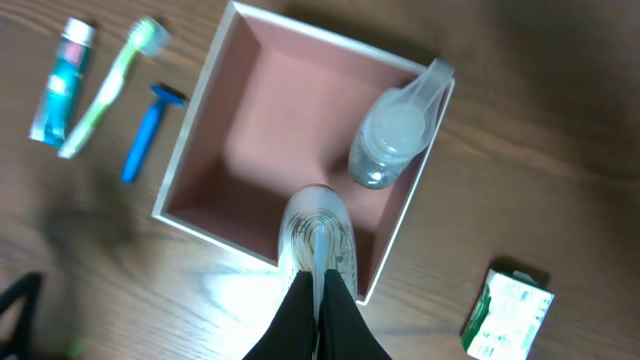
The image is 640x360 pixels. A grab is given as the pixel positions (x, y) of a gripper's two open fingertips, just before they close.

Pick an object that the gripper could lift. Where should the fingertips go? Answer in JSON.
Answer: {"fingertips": [[131, 69], [167, 8]]}

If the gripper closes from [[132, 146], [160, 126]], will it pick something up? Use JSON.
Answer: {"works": false, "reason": "too_narrow"}

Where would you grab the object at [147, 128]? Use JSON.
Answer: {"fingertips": [[130, 129], [162, 143]]}

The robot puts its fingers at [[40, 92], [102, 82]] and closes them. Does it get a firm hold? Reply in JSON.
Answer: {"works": true}

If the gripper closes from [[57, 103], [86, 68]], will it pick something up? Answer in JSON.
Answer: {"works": false, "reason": "too_narrow"}

